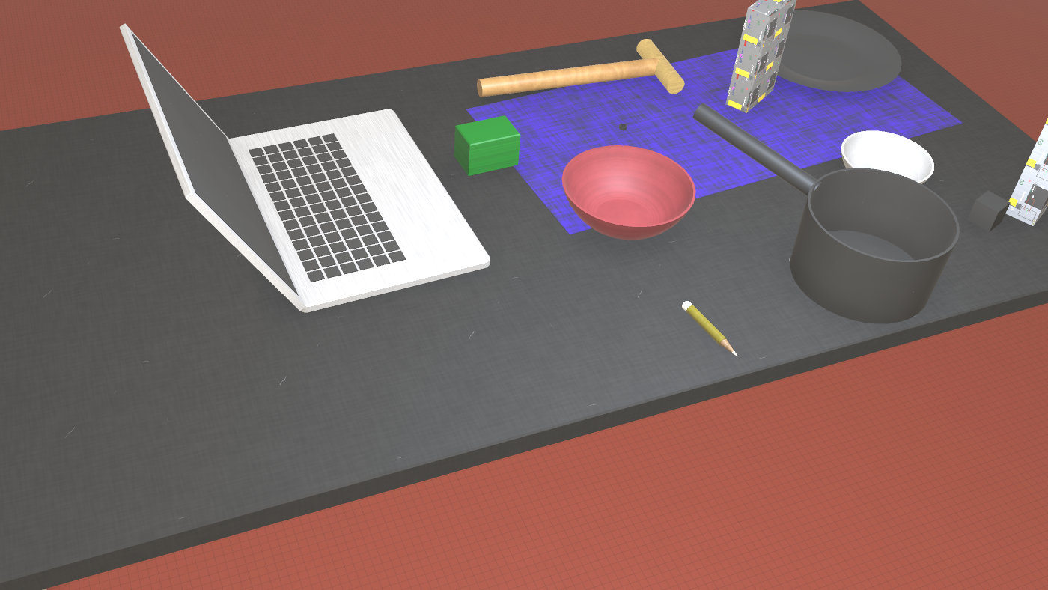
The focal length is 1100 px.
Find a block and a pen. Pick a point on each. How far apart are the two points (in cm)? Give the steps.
Block: pixel (486, 145), depth ≈ 137.4 cm
Pen: pixel (707, 326), depth ≈ 121.1 cm
Difference across the image ≈ 33.2 cm
Depth difference = 137.4 − 121.1 = 16.3 cm
Straight-line distance = √(difference across the image² + depth difference²) = √(33.2² + 16.3²) = 37.0 cm
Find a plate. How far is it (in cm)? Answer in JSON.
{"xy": [837, 54], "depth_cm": 168.5}
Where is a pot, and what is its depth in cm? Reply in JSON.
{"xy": [864, 224], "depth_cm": 135.6}
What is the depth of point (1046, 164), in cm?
135.3
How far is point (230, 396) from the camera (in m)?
1.099
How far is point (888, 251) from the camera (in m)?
1.339
